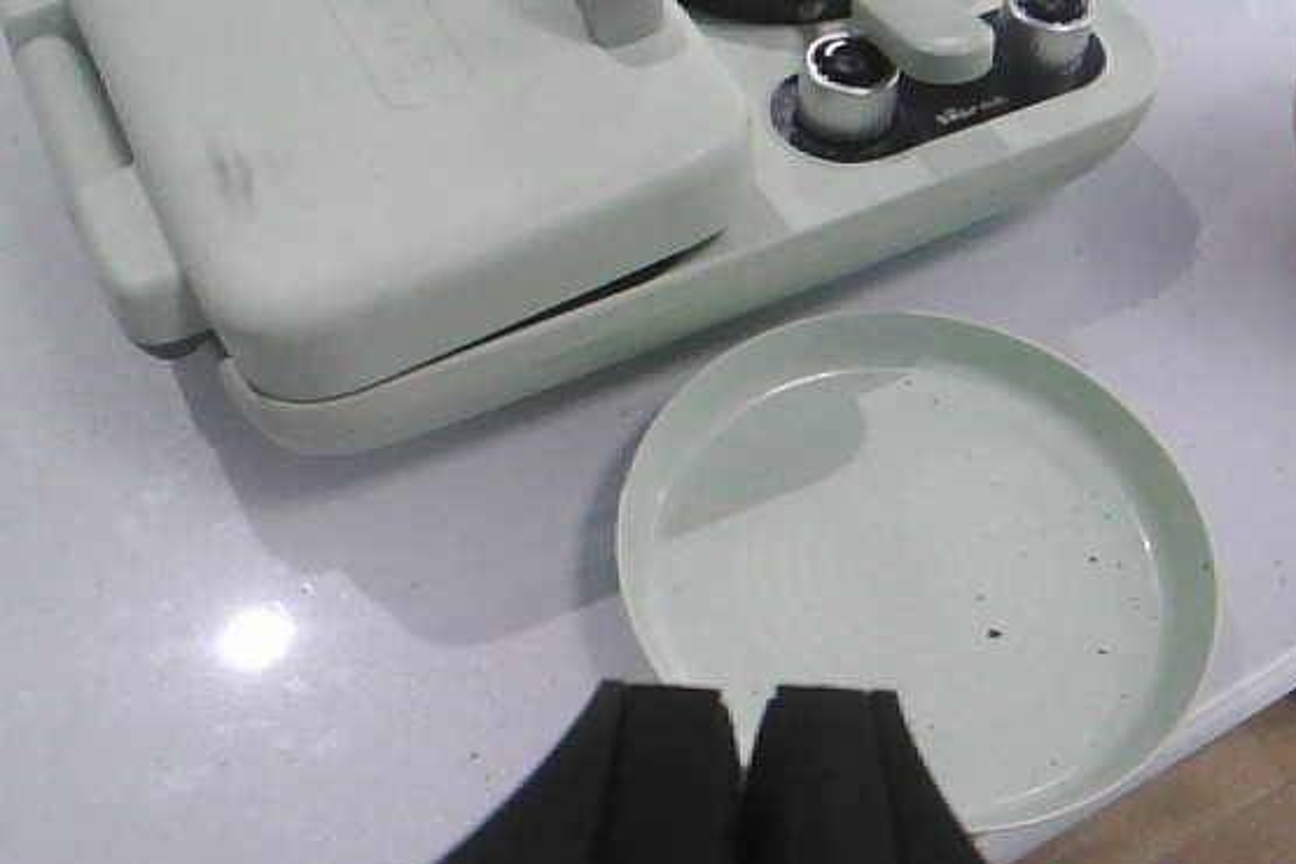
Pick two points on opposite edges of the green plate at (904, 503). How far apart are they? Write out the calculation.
Physical size ≈ 18.4 cm
Opposite edges: (637, 448), (1205, 662)
Size in pixels = sqrt((1205 - 637)^2 + (662 - 448)^2) = 607 px
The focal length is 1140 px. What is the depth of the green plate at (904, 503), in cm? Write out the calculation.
Distance = focal length * physical size / size in pixels = 1140 * 18.4 / 607 = 34.6 cm
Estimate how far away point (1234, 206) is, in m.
0.47
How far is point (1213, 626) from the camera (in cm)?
34.4
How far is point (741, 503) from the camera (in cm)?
37.4
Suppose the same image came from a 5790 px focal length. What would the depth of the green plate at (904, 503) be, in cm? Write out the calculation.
Distance = focal length * physical size / size in pixels = 5790 * 18.4 / 607 = 175.5 cm
